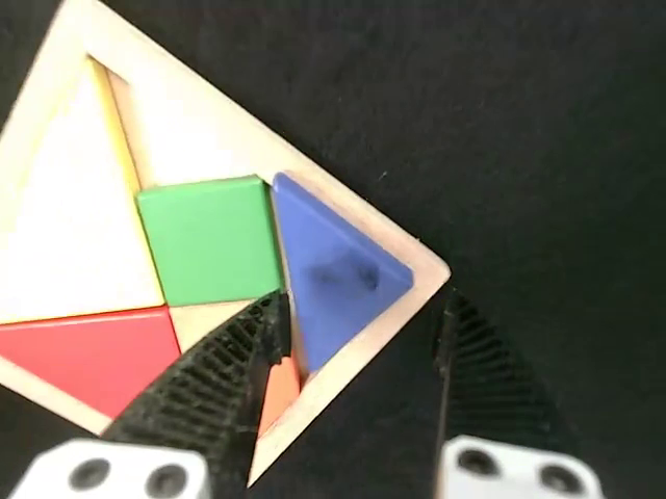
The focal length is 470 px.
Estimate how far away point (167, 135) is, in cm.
12.3
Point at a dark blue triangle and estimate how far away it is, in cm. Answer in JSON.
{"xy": [346, 280], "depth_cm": 13.6}
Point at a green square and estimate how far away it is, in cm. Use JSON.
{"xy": [209, 229], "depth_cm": 13.2}
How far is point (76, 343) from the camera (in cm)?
14.5
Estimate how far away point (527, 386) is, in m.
0.096
